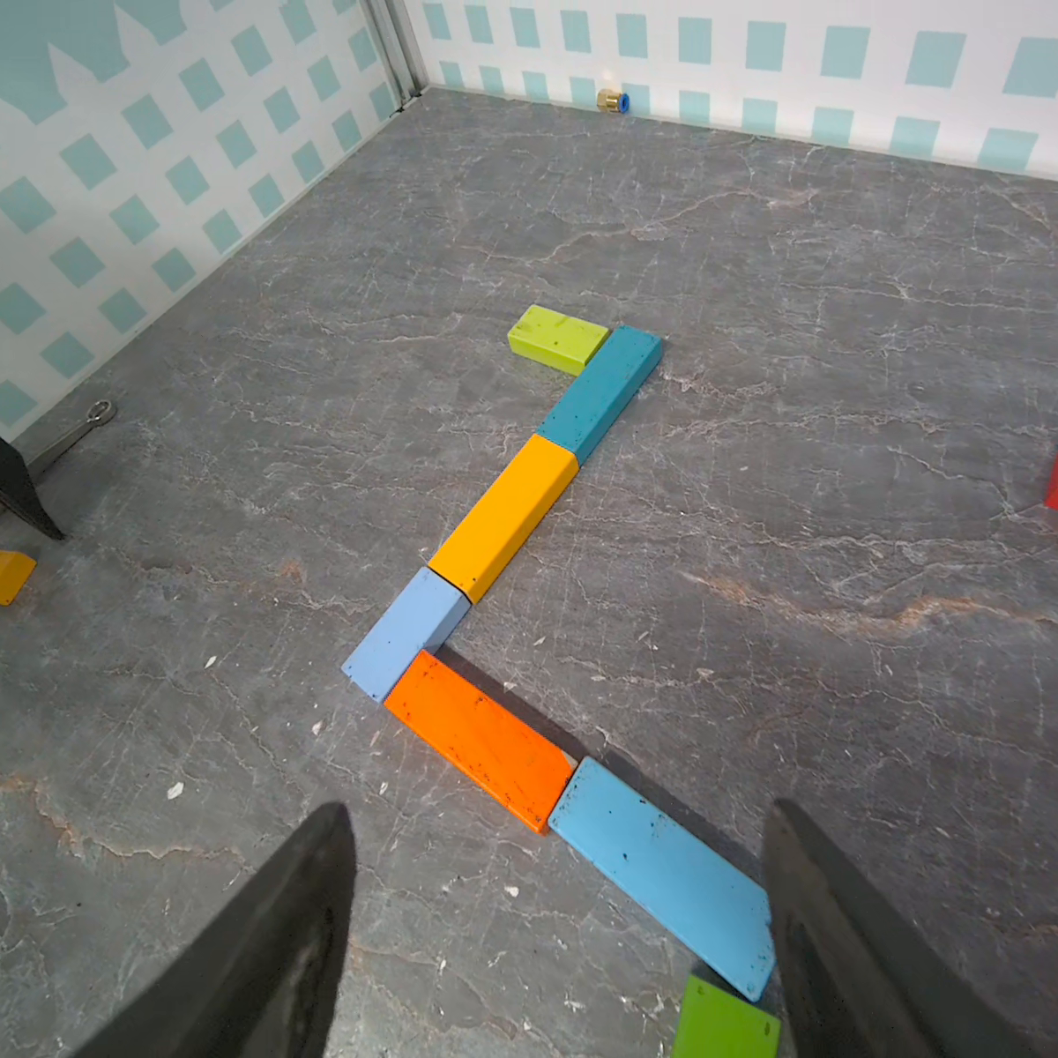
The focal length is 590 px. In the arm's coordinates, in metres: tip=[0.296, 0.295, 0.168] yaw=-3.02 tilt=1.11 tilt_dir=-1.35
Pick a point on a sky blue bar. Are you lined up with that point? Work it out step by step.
Sky blue bar: pixel (662, 871)
Going straight down, the gripper lands at: (646, 924)
Error right in the picture ≈ 0.009 m
Error up in the picture ≈ 0.014 m
Picture right, in the arm's axes = (cos(yaw), sin(yaw)) = (cos(-3.02), sin(-3.02)) = (-0.993, -0.121)
Picture up, in the arm's axes = (-sin(yaw), cos(yaw)) = (0.121, -0.993)
Move = error right × picture right + error up × picture up = 0.009 × (-0.993, -0.121) + 0.014 × (0.121, -0.993) = (-0.007, -0.015) m
New position = tip + move = (0.296, 0.295) + (-0.007, -0.015) = (0.289, 0.280) m
Distance to move = √((-0.007)² + (-0.015)²) = 0.017 m
Lined up (within 0.02 m)? 0.017 < 0.02, so yes
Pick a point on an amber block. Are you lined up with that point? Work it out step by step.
Amber block: pixel (504, 516)
Going straight down, the gripper lands at: (646, 924)
Error right in the picture ≈ -0.058 m
Error up in the picture ≈ 0.164 m
Picture right, in the arm's axes = (cos(yaw), sin(yaw)) = (cos(-3.02), sin(-3.02)) = (-0.993, -0.121)
Picture up, in the arm's axes = (-sin(yaw), cos(yaw)) = (0.121, -0.993)
Move = error right × picture right + error up × picture up = -0.058 × (-0.993, -0.121) + 0.164 × (0.121, -0.993) = (0.077, -0.156) m
New position = tip + move = (0.296, 0.295) + (0.077, -0.156) = (0.373, 0.139) m
Distance to move = √(0.077² + (-0.156)²) = 0.174 m
Lined up (within 0.02 m)? 0.174 ≥ 0.02, so no
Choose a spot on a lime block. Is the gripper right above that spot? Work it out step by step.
Lime block: pixel (557, 335)
Going straight down, the gripper lands at: (646, 924)
Error right in the picture ≈ -0.029 m
Error up in the picture ≈ 0.285 m
Picture right, in the arm's axes = (cos(yaw), sin(yaw)) = (cos(-3.02), sin(-3.02)) = (-0.993, -0.121)
Picture up, in the arm's axes = (-sin(yaw), cos(yaw)) = (0.121, -0.993)
Move = error right × picture right + error up × picture up = -0.029 × (-0.993, -0.121) + 0.285 × (0.121, -0.993) = (0.063, -0.279) m
New position = tip + move = (0.296, 0.295) + (0.063, -0.279) = (0.359, 0.016) m
Distance to move = √(0.063² + (-0.279)²) = 0.286 m
Lined up (within 0.02 m)? 0.286 ≥ 0.02, so no
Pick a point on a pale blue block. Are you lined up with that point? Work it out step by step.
Pale blue block: pixel (404, 634)
Going straight down, the gripper lands at: (646, 924)
Error right in the picture ≈ -0.105 m
Error up in the picture ≈ 0.108 m
Picture right, in the arm's axes = (cos(yaw), sin(yaw)) = (cos(-3.02), sin(-3.02)) = (-0.993, -0.121)
Picture up, in the arm's axes = (-sin(yaw), cos(yaw)) = (0.121, -0.993)
Move = error right × picture right + error up × picture up = -0.105 × (-0.993, -0.121) + 0.108 × (0.121, -0.993) = (0.117, -0.095) m
New position = tip + move = (0.296, 0.295) + (0.117, -0.095) = (0.413, 0.200) m
Distance to move = √(0.117² + (-0.095)²) = 0.151 m
Lined up (within 0.02 m)? 0.151 ≥ 0.02, so no
